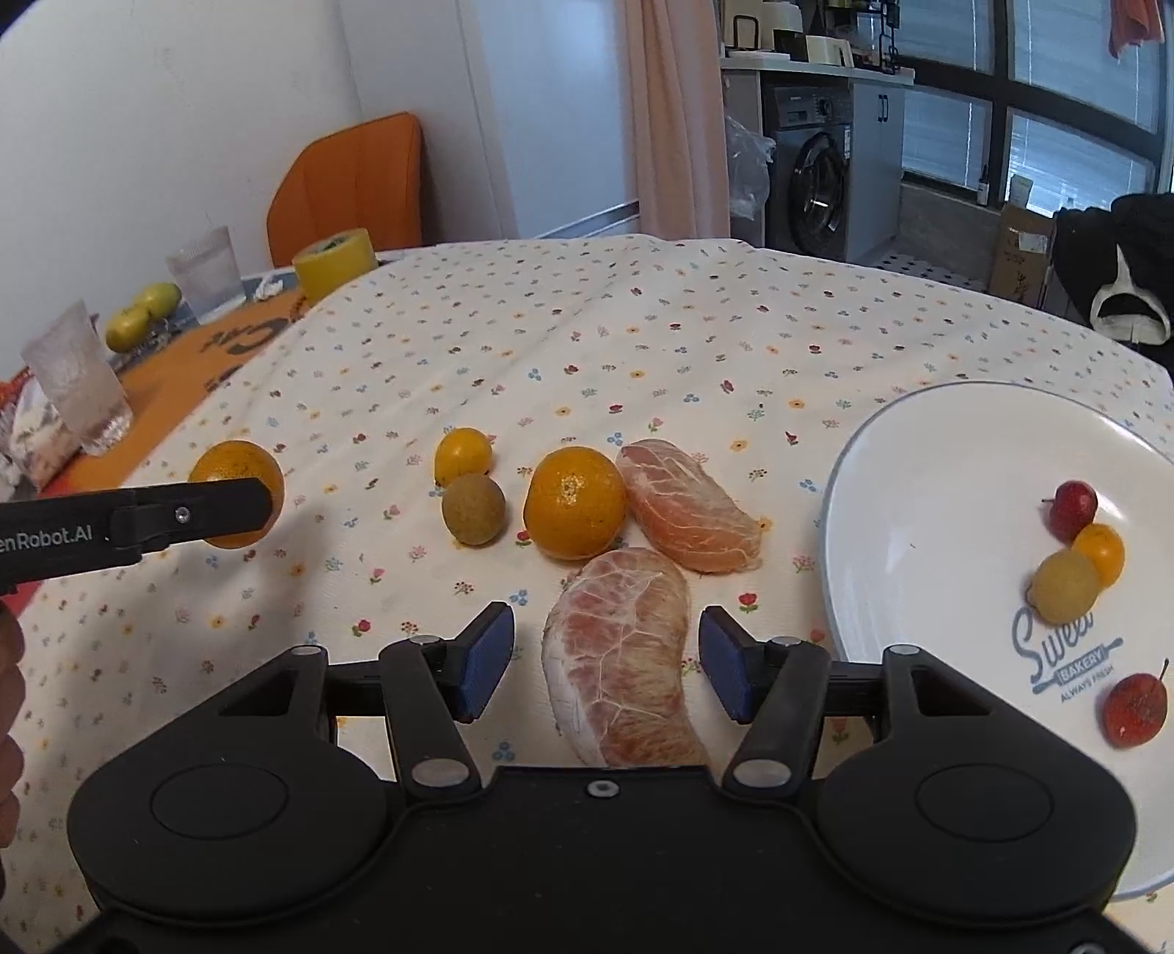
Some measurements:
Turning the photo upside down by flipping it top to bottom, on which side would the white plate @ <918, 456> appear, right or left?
Right.
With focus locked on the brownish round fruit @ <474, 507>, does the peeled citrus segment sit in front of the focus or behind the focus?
In front of the focus.
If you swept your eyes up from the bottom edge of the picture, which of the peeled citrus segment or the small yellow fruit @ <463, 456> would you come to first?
The peeled citrus segment.
